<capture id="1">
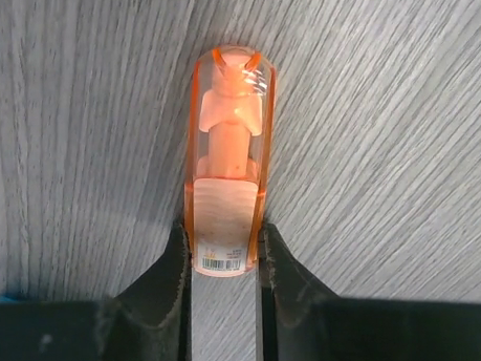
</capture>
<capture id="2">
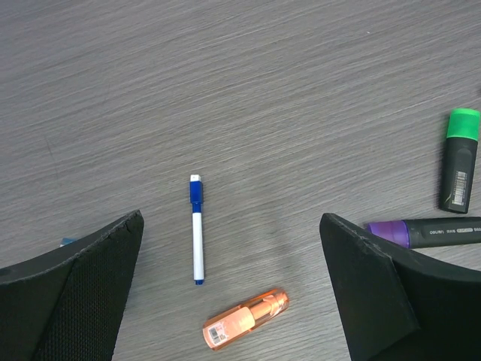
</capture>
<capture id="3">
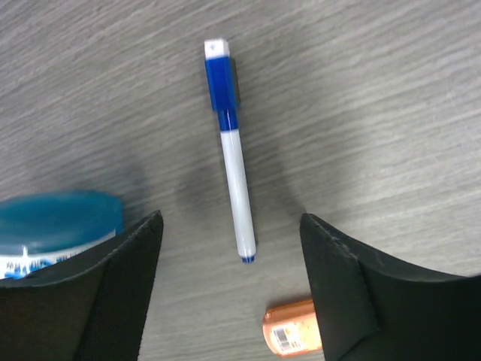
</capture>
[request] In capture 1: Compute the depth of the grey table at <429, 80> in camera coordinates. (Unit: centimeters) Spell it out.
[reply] Eleven centimetres
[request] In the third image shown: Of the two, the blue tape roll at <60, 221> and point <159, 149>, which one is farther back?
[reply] Point <159, 149>
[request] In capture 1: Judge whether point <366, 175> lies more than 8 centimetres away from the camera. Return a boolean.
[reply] True
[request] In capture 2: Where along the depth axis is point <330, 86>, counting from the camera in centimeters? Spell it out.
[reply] Thirty-three centimetres
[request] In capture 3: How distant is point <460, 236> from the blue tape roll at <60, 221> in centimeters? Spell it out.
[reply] Nineteen centimetres
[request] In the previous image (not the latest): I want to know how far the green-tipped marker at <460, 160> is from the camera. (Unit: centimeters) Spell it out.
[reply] Twenty-eight centimetres
